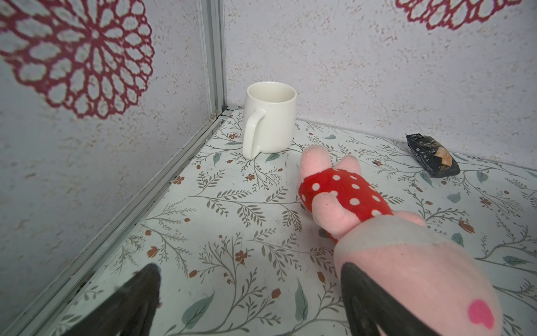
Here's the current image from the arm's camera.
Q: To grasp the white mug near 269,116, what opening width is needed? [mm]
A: 83 millimetres.
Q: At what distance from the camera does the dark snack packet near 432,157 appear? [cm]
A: 29.6 centimetres.
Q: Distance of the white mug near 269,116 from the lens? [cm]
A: 27.4 centimetres.
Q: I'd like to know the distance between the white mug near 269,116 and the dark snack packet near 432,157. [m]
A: 0.269 metres.
